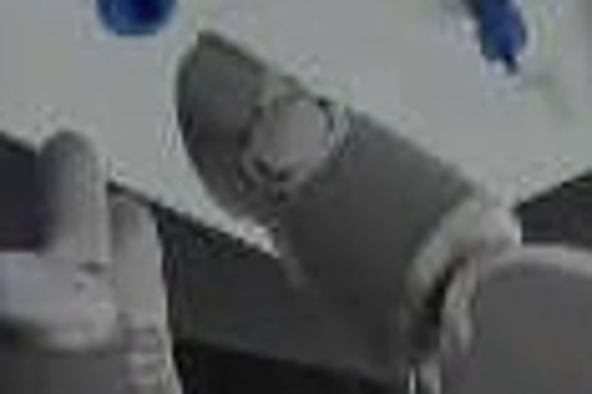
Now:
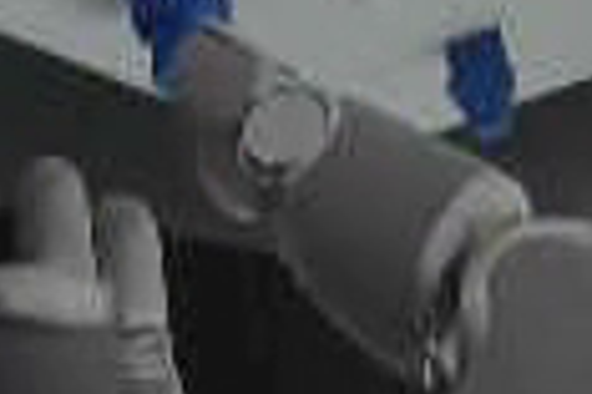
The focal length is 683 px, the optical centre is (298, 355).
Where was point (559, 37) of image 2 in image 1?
[500, 171]
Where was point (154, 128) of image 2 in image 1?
[203, 253]
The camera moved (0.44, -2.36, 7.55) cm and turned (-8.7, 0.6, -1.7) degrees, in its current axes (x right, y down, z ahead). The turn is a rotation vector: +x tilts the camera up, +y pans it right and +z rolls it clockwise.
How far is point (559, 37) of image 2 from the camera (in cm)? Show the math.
In image 1: (500, 171)
Lens distortion: too large to triangulate
Depth ≈ 20.5 cm
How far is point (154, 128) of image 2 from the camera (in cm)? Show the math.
In image 1: (203, 253)
Lens distortion: too large to triangulate
Depth ≈ 23.1 cm
